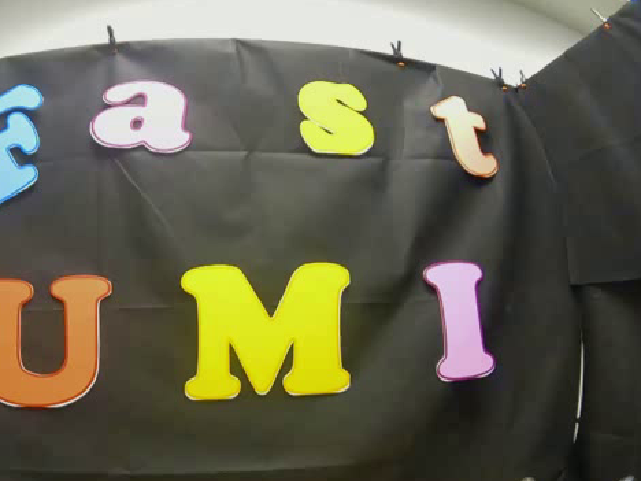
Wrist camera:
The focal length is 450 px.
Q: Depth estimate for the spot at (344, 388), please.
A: 0.836 m.
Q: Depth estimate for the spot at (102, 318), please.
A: 0.720 m.
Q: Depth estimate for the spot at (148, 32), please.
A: 1.010 m.
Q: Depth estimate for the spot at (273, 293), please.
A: 0.845 m.
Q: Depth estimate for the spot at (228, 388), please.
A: 0.762 m.
